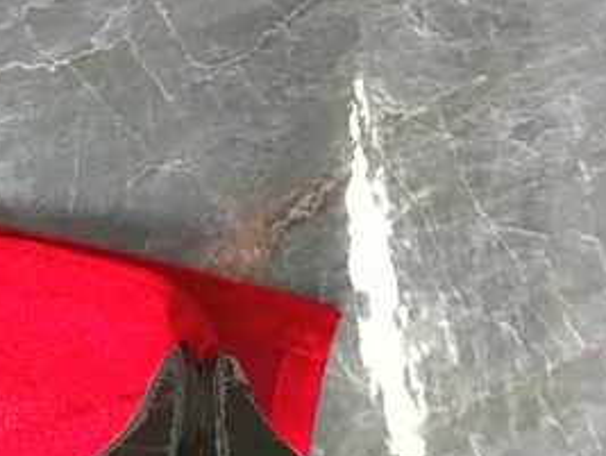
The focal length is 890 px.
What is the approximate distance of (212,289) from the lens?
0.164 metres

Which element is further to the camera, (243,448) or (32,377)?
(32,377)

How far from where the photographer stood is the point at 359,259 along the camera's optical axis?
0.544 ft

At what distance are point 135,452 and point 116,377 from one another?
0.068 m

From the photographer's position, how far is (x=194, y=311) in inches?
6.44

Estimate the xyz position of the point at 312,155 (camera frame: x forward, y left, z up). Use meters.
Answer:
(0.159, -0.001, 0.013)

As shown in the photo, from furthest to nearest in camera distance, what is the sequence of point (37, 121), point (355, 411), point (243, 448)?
point (355, 411) > point (37, 121) > point (243, 448)

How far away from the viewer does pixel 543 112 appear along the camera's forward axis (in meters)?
0.160

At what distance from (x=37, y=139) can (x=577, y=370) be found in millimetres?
111

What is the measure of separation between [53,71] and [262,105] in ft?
0.121

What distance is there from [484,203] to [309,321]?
0.038m

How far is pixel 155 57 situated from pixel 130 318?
0.048 meters

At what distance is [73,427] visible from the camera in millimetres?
166

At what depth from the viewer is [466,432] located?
0.179 m

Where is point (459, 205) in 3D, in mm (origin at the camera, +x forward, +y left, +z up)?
(164, -28, 4)

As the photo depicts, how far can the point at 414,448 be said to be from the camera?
0.588 feet

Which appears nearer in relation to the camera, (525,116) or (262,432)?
(262,432)

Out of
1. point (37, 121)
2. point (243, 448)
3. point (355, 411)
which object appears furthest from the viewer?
point (355, 411)

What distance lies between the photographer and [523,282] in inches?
6.67

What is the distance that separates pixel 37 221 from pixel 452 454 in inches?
3.69

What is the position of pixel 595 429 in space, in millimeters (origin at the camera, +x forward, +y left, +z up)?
(180, -57, -40)

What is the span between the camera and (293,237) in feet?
0.538
